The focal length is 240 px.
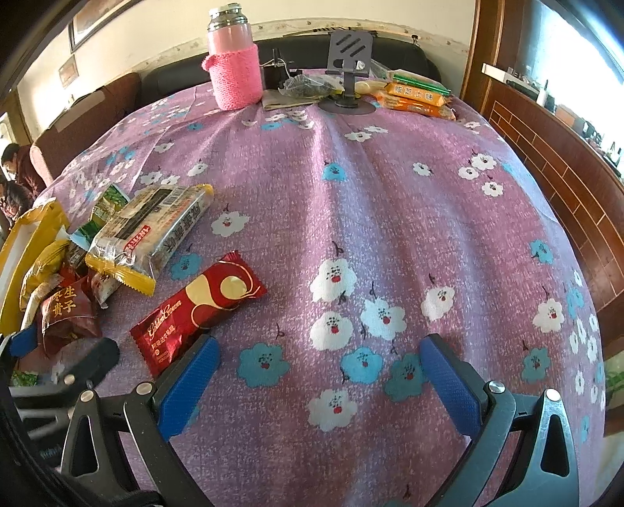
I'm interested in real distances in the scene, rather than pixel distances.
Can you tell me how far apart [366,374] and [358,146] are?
0.611 ft

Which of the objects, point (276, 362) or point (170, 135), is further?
point (170, 135)

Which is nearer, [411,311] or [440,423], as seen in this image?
[440,423]

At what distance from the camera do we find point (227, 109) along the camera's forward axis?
0.296m

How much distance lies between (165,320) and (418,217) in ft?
0.538

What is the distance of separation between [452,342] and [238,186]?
0.183m

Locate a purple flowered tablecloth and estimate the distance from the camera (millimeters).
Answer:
(390, 218), 148 millimeters

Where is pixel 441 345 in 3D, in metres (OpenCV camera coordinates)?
(0.054, 0.034, 0.092)

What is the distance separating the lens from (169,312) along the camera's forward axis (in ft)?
0.345

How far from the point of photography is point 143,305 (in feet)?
0.398

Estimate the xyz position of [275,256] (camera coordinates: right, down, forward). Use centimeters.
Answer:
(-2.5, -0.7, 14.0)

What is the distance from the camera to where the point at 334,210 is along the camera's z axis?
0.143m

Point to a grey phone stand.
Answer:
[348, 59]

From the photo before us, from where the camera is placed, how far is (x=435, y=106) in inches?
9.81

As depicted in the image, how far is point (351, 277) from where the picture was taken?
0.392 ft

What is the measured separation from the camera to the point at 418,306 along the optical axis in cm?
11.9

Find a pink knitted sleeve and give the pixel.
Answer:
(233,66)

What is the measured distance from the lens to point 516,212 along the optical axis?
142 mm

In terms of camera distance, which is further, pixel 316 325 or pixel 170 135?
pixel 170 135

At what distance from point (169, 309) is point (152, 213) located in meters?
0.074

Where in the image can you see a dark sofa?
(168,84)
